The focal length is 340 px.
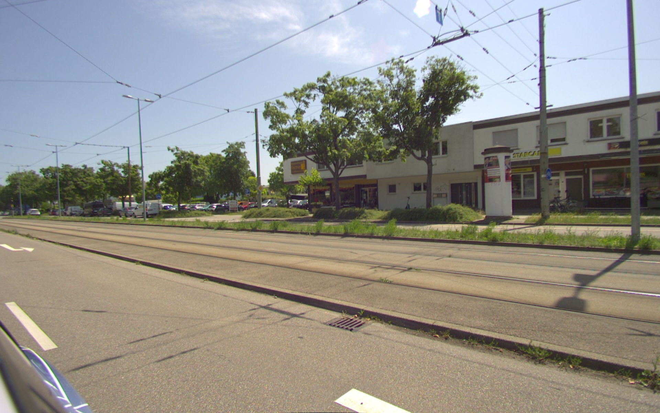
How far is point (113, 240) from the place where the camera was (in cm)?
1665

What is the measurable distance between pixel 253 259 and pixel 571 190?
25.7 metres

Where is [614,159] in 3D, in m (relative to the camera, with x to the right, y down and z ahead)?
(19.29, -2.94, 22.84)

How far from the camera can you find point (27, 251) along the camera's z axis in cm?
1334

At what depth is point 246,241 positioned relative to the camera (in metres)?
14.0

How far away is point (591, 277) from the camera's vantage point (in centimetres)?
584

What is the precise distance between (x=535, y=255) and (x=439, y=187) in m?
23.3

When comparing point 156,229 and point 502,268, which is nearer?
point 502,268

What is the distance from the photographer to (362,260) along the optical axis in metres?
8.47

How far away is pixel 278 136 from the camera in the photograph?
25.4m

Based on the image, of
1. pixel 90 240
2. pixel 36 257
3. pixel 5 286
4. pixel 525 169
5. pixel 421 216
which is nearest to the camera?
pixel 5 286

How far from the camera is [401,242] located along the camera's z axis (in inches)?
448

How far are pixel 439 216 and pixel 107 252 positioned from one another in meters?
17.2

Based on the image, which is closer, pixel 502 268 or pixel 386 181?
pixel 502 268

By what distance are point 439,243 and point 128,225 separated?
25961mm

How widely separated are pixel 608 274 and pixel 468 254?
9.77ft

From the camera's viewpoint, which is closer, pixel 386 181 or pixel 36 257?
pixel 36 257

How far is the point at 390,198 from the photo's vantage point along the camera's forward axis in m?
33.9

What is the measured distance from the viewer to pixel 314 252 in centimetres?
1002

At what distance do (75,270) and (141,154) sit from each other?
2243 cm

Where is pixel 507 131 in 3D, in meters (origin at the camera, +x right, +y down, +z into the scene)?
(13.51, -5.25, 25.32)

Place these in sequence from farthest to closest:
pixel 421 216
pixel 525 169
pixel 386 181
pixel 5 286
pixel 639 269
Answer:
pixel 386 181, pixel 525 169, pixel 421 216, pixel 5 286, pixel 639 269

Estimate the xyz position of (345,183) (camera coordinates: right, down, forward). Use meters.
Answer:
(2.33, -2.37, 37.67)
